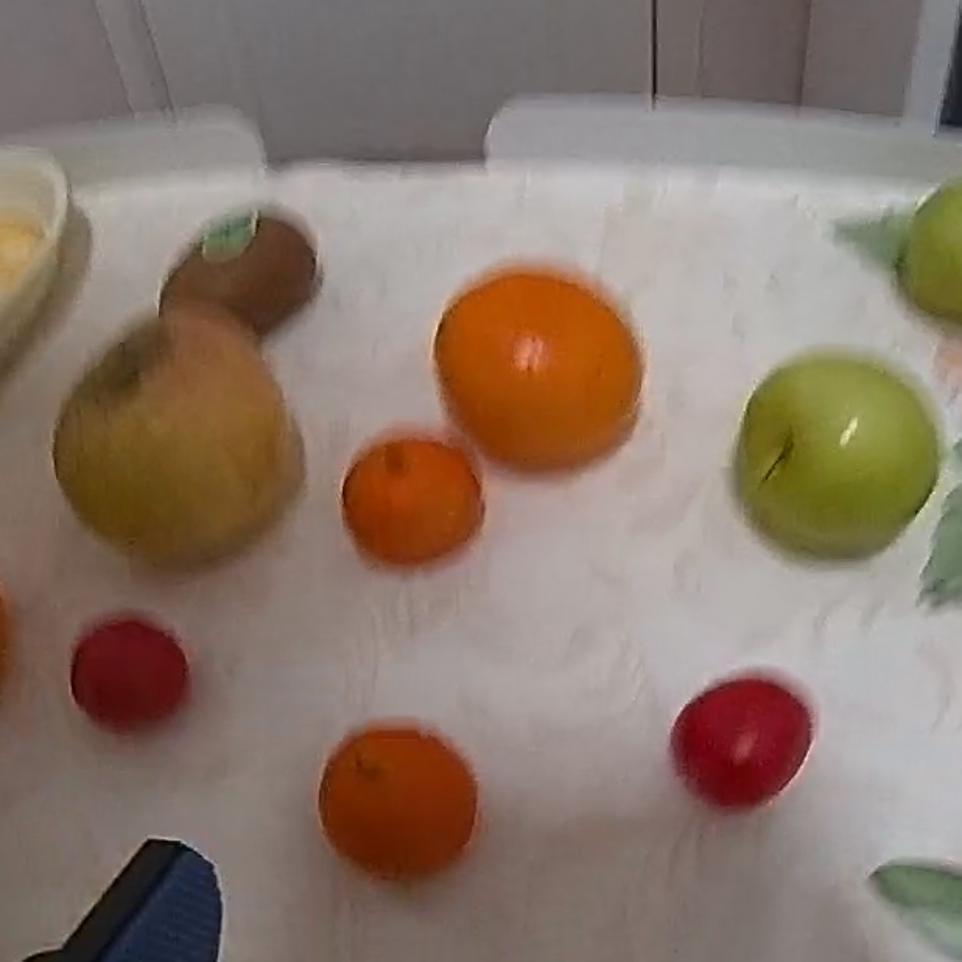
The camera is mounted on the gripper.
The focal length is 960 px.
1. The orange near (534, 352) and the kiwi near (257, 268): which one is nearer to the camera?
The orange
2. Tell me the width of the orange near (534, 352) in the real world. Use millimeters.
56 mm
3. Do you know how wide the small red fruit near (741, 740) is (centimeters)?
3.1 cm
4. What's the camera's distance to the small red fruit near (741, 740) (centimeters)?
20.6 cm
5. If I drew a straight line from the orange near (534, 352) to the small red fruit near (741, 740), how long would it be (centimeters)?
11.6 cm
